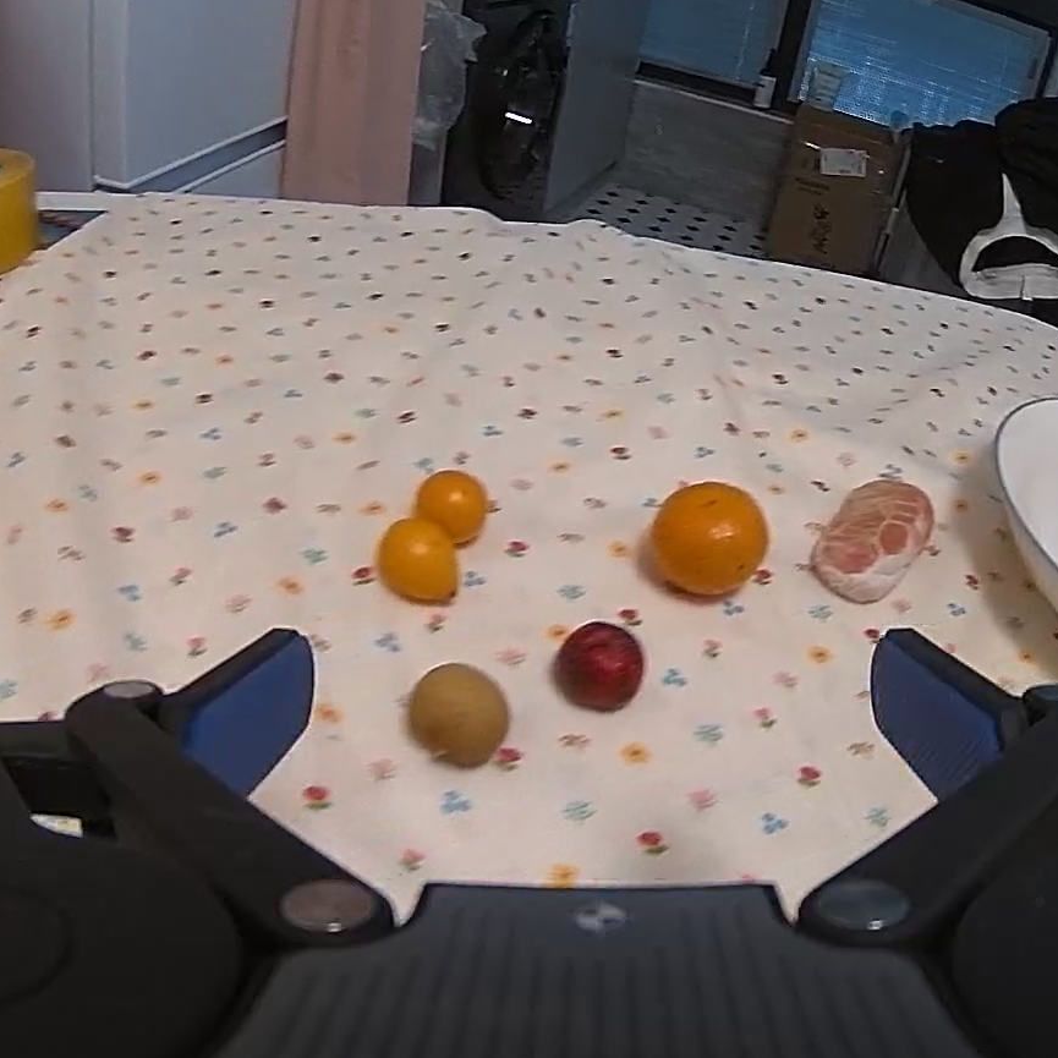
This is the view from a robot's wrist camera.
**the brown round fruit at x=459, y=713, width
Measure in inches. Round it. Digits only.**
1

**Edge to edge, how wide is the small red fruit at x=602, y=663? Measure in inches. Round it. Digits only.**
1

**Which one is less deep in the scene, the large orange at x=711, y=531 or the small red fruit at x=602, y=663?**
small red fruit

